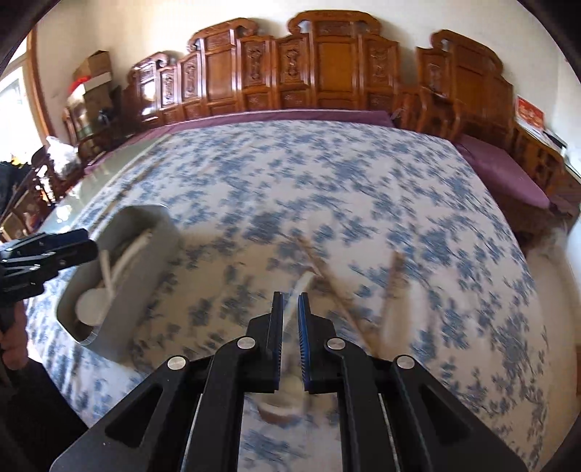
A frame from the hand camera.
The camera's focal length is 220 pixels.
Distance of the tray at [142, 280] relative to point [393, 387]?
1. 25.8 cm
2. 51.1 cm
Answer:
1.
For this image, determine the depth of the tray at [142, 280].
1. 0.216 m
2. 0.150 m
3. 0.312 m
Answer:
1.
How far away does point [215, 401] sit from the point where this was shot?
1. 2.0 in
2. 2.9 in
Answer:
1.
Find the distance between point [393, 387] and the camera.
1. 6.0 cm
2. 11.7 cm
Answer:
1.
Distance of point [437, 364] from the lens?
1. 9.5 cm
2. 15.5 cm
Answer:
2.
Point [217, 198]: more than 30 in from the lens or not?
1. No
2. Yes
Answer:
1.
